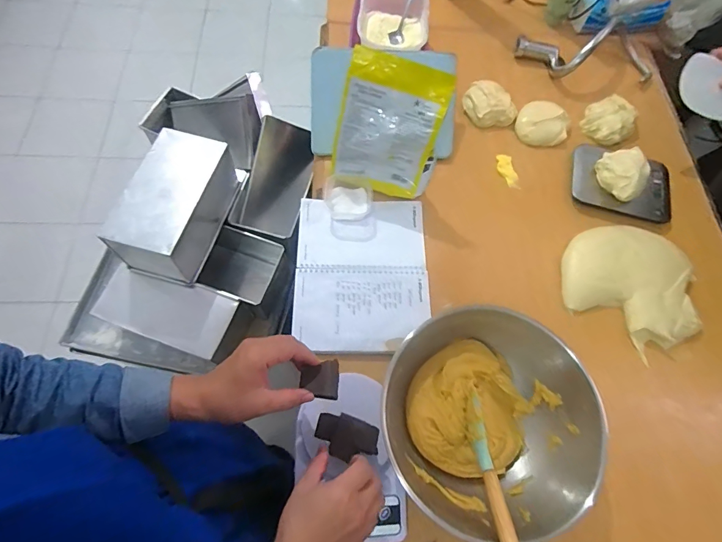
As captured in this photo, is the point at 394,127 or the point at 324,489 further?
the point at 394,127

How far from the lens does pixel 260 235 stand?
2.647 feet

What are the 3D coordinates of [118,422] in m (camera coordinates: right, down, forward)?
(-0.222, 0.139, 0.368)

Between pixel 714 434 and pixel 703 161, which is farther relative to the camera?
pixel 703 161

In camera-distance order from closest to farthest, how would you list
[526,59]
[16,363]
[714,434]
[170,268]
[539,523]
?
1. [16,363]
2. [539,523]
3. [714,434]
4. [170,268]
5. [526,59]

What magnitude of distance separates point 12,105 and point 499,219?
6.299ft

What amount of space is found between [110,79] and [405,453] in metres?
1.913

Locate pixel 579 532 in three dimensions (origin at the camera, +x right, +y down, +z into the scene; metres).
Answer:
(0.295, 0.353, 0.541)

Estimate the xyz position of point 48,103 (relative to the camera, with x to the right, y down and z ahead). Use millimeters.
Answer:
(-1268, -679, 1625)

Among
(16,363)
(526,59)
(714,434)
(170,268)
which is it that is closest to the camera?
(16,363)

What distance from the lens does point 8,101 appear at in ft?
5.251

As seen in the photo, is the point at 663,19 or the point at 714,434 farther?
the point at 663,19

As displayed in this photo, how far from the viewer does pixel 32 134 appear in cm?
155.6

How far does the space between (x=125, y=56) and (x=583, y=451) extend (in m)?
2.074

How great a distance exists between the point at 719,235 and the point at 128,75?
79.77 inches

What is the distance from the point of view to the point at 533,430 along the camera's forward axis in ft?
1.802

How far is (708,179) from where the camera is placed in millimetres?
908

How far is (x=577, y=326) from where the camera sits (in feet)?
2.217

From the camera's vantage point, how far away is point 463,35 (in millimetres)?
861

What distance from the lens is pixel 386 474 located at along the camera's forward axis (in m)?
0.509

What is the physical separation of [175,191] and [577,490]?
714mm

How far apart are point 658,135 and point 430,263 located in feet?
1.831

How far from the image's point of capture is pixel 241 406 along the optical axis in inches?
15.37
